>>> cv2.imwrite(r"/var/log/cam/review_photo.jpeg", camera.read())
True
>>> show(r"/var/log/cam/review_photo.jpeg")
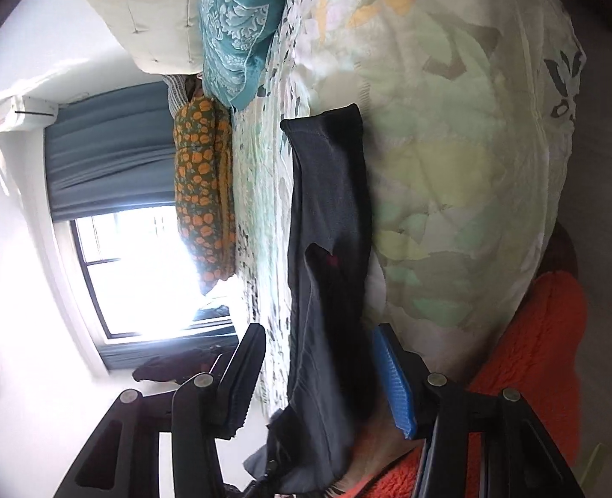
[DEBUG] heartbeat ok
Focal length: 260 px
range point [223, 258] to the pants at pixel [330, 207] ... 1200 mm
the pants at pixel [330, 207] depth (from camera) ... 187 mm
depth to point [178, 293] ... 3104 mm
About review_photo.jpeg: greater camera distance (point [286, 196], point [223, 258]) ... point [223, 258]
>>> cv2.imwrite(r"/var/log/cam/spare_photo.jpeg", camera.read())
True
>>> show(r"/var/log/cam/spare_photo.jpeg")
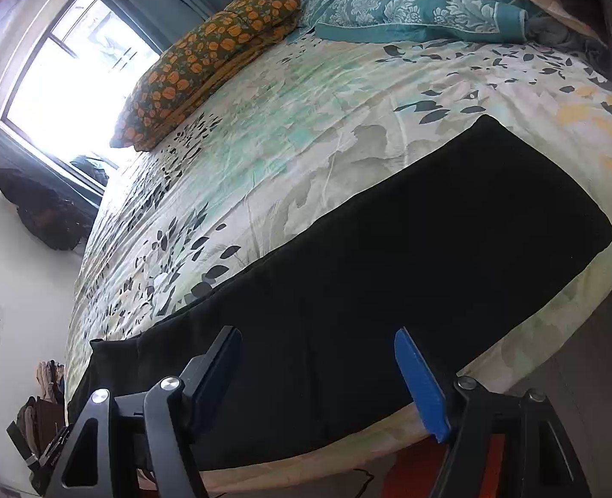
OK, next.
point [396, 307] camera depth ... 160 mm
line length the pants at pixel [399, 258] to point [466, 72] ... 271 mm
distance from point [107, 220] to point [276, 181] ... 1065 mm
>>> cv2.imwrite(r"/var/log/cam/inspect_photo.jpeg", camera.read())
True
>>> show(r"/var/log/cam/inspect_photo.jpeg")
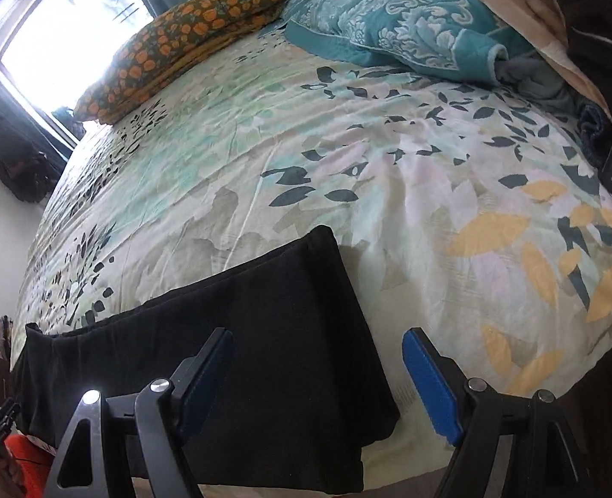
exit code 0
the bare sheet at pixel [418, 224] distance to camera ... 157 mm
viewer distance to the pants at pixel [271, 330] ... 144 mm
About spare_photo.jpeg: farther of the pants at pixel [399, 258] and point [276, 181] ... point [276, 181]
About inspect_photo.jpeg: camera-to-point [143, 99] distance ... 811 mm
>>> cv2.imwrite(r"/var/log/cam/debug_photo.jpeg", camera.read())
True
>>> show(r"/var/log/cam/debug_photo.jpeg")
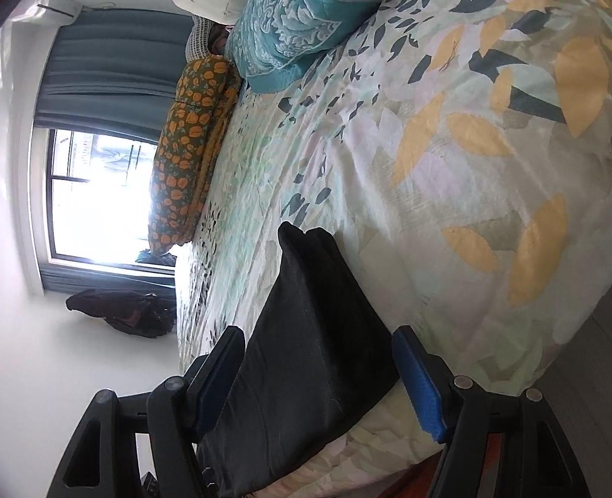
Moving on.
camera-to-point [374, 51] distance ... 182 mm
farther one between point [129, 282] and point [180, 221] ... point [129, 282]
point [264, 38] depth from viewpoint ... 274 mm
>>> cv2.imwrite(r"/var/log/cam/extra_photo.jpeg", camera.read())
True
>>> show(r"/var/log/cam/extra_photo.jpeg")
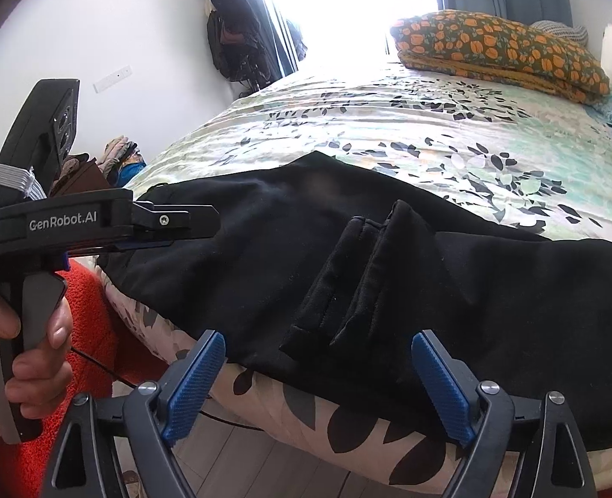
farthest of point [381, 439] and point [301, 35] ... point [301, 35]
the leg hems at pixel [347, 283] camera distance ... 168 mm
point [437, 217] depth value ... 219 mm
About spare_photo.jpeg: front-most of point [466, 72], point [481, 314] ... point [481, 314]
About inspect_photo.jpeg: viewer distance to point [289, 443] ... 114 mm
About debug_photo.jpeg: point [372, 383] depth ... 122 mm
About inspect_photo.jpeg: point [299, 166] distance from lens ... 232 mm
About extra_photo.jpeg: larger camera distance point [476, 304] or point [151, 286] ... point [151, 286]
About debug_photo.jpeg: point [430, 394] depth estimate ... 67 mm
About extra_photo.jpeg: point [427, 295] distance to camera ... 155 mm
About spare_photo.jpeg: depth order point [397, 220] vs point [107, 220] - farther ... point [107, 220]
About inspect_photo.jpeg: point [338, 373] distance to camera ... 122 mm
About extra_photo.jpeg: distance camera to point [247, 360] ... 174 mm
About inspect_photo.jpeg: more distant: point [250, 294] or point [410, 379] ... point [250, 294]
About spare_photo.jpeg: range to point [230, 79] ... 856 mm
